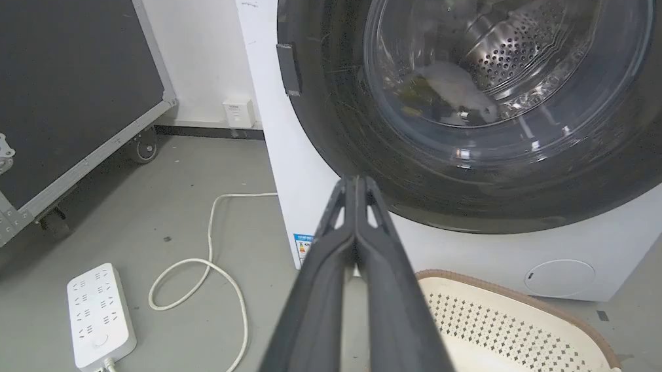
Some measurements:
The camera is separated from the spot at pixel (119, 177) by 113.1 cm.
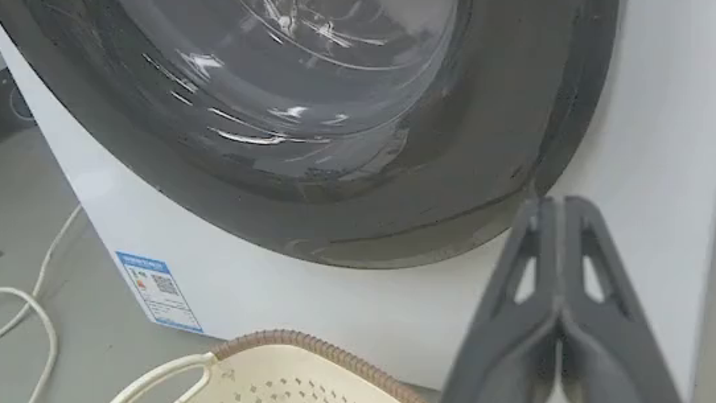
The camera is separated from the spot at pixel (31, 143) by 140.7 cm.
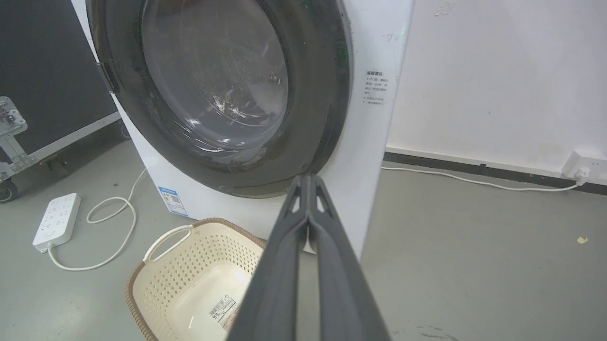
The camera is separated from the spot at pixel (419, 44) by 72.2 cm.
